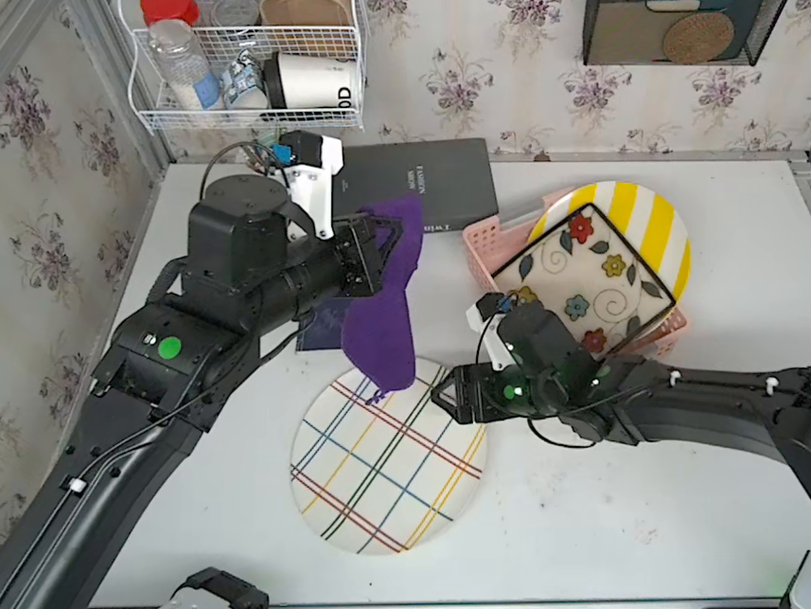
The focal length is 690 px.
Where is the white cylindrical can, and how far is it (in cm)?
(292, 80), 95.0 cm
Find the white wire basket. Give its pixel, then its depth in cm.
(218, 44), 95.4 cm
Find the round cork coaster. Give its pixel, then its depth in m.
(695, 38), 0.992 m
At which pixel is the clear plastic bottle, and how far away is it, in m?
(181, 66), 0.938 m
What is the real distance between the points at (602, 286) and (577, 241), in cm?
7.9
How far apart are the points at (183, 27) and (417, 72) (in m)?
0.390
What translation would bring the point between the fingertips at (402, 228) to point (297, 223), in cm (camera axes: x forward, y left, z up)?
-17.4, 5.8, 0.6
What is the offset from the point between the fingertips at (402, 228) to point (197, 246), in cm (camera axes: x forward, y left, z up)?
-20.0, 12.0, -1.0
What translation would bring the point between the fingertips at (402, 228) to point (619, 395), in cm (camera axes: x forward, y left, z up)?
-4.3, -20.1, -15.1
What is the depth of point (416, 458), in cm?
86.4
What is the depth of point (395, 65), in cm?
113.7
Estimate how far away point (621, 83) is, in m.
1.175
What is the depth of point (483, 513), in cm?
84.2
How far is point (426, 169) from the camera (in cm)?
116.1
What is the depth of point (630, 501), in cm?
85.4
